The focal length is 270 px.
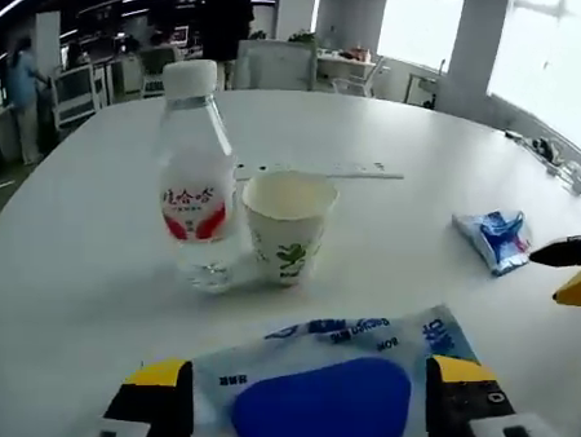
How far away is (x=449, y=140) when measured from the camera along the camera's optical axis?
0.67 metres

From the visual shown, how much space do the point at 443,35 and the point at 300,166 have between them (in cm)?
344.6

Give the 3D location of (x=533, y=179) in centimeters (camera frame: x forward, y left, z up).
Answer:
(59.8, -75.9, 14.8)

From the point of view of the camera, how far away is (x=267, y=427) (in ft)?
0.40

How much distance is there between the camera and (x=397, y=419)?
0.390 ft

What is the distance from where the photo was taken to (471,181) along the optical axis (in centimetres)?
46.4

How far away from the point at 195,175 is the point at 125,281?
0.15 metres

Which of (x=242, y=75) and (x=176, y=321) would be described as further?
(x=242, y=75)

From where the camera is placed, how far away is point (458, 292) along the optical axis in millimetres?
238

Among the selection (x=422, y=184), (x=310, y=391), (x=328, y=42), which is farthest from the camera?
(x=328, y=42)

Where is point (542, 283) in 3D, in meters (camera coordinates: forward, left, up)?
(0.250, -0.352, -0.082)

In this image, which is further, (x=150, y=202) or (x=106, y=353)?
(x=150, y=202)

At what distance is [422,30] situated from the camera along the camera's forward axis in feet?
8.80

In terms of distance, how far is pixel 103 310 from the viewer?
0.629ft

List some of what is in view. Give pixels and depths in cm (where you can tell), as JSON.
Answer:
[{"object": "water bottle", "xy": [196, 182]}, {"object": "white table", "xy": [429, 142], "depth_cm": 60.3}, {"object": "paper cup", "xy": [288, 226], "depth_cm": 18.4}, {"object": "blue tissue pack", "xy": [493, 239], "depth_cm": 28.1}, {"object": "blue-and-white flat packet", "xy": [320, 420], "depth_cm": 12.4}, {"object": "long white ruler", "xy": [332, 172]}]

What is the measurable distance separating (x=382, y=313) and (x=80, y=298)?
285 millimetres

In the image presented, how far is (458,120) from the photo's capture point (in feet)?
3.14

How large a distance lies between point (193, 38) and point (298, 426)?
3527 mm
